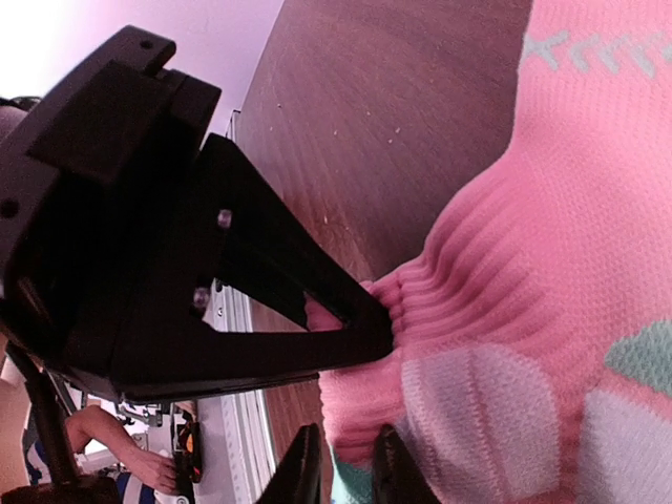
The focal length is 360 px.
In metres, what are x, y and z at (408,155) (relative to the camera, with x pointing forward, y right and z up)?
(0.127, 0.025, 0.035)

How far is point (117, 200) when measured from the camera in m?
0.051

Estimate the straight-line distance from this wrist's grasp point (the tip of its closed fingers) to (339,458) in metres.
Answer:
0.007

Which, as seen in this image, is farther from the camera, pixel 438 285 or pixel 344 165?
pixel 344 165

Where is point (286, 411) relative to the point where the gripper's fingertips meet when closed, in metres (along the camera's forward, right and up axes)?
(0.106, -0.035, -0.043)

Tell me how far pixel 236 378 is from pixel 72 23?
591 millimetres

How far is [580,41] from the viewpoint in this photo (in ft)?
0.212

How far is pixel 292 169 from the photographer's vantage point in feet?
0.777

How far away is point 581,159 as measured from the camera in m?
0.062

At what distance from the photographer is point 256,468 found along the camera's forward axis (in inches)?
9.34

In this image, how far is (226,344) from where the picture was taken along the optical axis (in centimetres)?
6.7

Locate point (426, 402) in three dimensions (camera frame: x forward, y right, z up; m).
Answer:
(0.078, 0.020, -0.036)

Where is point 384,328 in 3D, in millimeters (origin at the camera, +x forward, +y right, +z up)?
(104, 13, -23)

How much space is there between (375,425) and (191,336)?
52 mm

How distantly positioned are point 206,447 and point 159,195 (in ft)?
1.607

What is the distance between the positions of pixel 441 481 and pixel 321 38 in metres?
0.265

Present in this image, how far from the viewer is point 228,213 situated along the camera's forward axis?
0.268ft

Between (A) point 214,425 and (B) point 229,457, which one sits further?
(A) point 214,425

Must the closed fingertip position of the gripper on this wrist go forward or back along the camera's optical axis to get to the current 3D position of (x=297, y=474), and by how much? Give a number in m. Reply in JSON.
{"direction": "back", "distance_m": 0.025}

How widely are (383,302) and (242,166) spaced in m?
0.058

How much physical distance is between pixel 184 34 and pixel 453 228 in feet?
1.732

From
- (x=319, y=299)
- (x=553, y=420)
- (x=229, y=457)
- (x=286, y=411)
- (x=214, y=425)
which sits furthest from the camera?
(x=214, y=425)

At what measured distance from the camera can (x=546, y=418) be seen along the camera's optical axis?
0.055m

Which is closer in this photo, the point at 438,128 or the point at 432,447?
the point at 432,447

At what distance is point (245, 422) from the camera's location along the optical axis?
26.8cm

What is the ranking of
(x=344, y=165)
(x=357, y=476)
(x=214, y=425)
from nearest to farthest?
(x=357, y=476)
(x=344, y=165)
(x=214, y=425)

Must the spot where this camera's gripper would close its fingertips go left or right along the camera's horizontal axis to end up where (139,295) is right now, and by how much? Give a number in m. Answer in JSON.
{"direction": "left", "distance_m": 0.039}
